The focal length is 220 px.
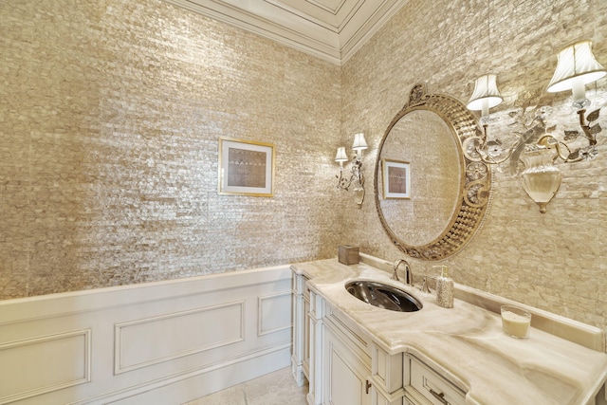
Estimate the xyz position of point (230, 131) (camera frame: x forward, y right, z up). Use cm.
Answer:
(187, -62, 61)

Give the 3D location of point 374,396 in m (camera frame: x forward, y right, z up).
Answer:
(0.99, 0.32, -0.88)

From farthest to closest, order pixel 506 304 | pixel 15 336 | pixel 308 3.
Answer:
pixel 308 3 > pixel 15 336 > pixel 506 304

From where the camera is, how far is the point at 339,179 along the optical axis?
2.37m

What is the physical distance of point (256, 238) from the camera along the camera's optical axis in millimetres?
1969

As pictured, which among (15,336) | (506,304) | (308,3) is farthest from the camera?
(308,3)

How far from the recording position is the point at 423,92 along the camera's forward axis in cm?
149

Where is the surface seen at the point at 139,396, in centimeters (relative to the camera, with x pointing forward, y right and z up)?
(155, -116, -138)

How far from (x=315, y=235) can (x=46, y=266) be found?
1941mm

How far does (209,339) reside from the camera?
5.82ft

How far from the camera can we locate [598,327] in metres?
0.84

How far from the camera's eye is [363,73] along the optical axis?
6.84 ft

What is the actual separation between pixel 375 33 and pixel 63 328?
322cm

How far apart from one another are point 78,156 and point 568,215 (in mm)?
2664

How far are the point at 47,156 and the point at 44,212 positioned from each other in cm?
36

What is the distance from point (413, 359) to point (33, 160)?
2.35 meters

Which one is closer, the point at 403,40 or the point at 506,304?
the point at 506,304

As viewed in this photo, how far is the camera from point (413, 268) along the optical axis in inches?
60.4

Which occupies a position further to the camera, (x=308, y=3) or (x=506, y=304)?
(x=308, y=3)

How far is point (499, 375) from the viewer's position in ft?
2.32

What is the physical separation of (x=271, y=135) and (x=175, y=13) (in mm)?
1144

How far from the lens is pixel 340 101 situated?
2424 millimetres

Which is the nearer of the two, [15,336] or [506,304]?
[506,304]
